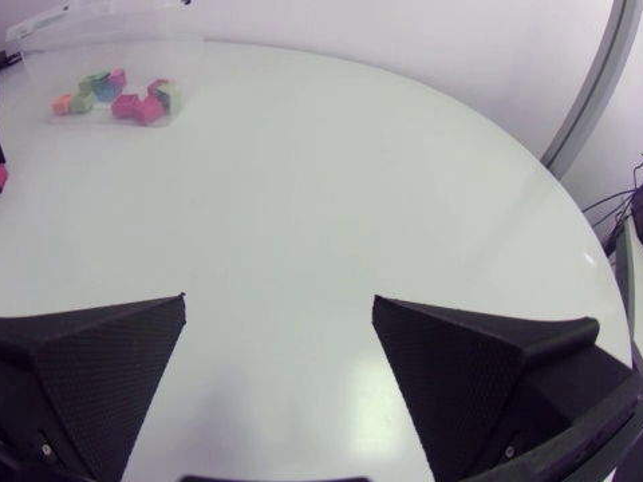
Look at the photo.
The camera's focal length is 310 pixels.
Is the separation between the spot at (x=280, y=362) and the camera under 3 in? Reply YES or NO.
NO
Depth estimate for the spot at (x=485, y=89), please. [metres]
0.651 m
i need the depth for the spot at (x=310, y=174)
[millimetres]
332 mm
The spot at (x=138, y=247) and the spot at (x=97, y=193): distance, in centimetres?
9.5 cm
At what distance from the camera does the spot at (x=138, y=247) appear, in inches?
9.1 in
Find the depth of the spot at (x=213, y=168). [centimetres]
30.8 cm
